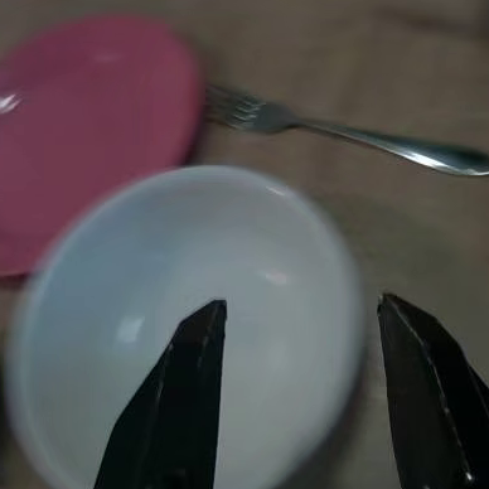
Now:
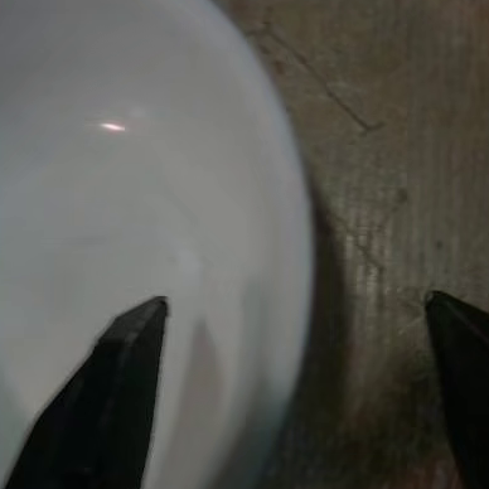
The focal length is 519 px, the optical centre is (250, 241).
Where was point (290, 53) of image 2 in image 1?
[366, 258]
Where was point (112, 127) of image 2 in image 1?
[257, 273]
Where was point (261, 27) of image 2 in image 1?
[353, 238]
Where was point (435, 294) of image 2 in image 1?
on the gripper
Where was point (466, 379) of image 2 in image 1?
on the gripper
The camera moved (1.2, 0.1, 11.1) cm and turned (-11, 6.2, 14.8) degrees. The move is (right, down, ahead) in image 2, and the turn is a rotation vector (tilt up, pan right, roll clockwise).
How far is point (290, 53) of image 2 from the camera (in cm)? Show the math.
Match in image 1: (366, 258)
Lens distortion: small
With the camera's turn undone = (366, 258) rotated by (11, -6.2, -14.8) degrees = (298, 136)
Shift in y = 136 - 53 = 83 px
Pixels from centre = 136 - 241 = -105 px
Depth = (focal length · move down - pixels from centre · move ahead) / shift = (519 · 0.1 - (-105) · 11.1) / 83 = (51.9 - (-1165.5)) / 83 = 1217.4 / 83 = 14.7 cm
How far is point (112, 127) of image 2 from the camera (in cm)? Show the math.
Match in image 1: (257, 273)
Lens distortion: small
With the camera's turn undone = (257, 273) rotated by (11, -6.2, -14.8) degrees = (196, 178)
Shift in x = 196 - 112 = 84 px
Pixels from centre = 196 - 250 = -54 px
Depth = (focal length · move right - pixels from centre · move ahead) / shift = (519 · 1.2 - (-54) · 11.1) / 84 = (622.8 - (-599.4)) / 84 = 1222.2 / 84 = 14.6 cm
